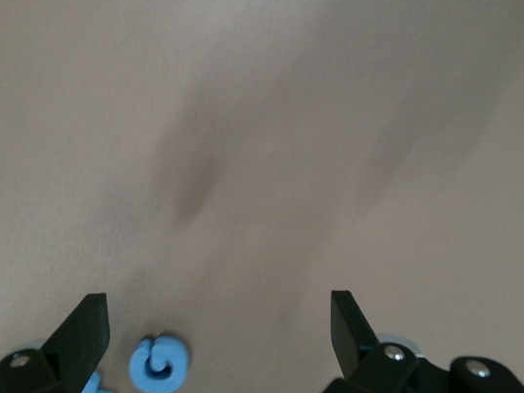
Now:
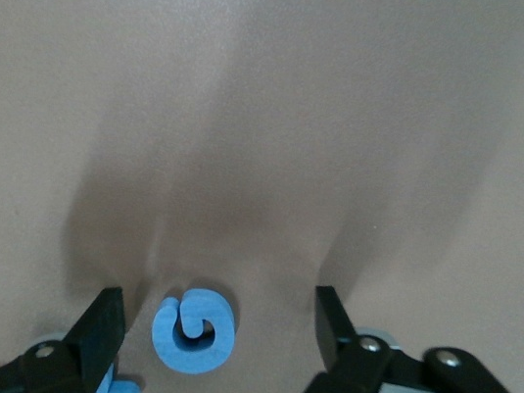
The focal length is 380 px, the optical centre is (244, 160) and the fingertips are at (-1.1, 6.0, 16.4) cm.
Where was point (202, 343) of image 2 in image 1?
[163, 375]
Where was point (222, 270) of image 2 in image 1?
[185, 326]
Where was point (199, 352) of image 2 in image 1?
[160, 381]
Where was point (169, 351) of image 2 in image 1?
[140, 377]
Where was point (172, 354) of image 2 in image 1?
[141, 379]
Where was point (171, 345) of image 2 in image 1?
[141, 374]
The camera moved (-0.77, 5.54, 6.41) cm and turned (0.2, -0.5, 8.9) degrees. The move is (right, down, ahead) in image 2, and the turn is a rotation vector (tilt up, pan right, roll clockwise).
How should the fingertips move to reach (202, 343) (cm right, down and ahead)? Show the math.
Same point in image 1: (163, 375)
Lens distortion: small
With the camera's turn undone = (163, 375) rotated by (-0.2, 0.5, -8.9) degrees = (201, 386)
Parallax in y = 386 − 343 = 43 px
Pixels from centre = 386 − 160 = 226 px
Depth = (focal length × move down − pixels from centre × move ahead) / parallax = (380 × 5.54 − 226 × 6.41) / 43 = (2105.2 − 1448.66) / 43 = 656.54 / 43 = 15.3 cm
Right of the camera = (x − centre x) × depth / focal length = (202 − 244) × 15.3 / 380 = -1.7 cm
Down from the camera = (y − centre y) × depth / focal length = (343 − 160) × 15.3 / 380 = 7.4 cm
Offset = (right, down, depth) − fingertips = (-1.7, 7.4, 15.3) − (-1.1, 6.0, 16.4) = (-0.6, 1.4, -1.1) cm
Between the fingers? maybe
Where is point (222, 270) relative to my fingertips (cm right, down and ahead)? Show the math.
Same point in image 1: (185, 326)
Lens distortion: small
With the camera's turn undone = (185, 326) rotated by (-0.2, 0.5, -8.9) degrees = (215, 334)
Parallax in y = 334 − 270 = 64 px
Pixels from centre = 334 − 160 = 174 px
Depth = (focal length × move down − pixels from centre × move ahead) / parallax = (380 × 5.54 − 174 × 6.41) / 64 = (2105.2 − 1115.34) / 64 = 989.86 / 64 = 15.5 cm
Right of the camera = (x − centre x) × depth / focal length = (222 − 244) × 15.5 / 380 = -0.9 cm
Down from the camera = (y − centre y) × depth / focal length = (270 − 160) × 15.5 / 380 = 4.5 cm
Offset = (right, down, depth) − fingertips = (-0.9, 4.5, 15.5) − (-1.1, 6.0, 16.4) = (0.2, -1.5, -0.9) cm
Between the fingers? maybe
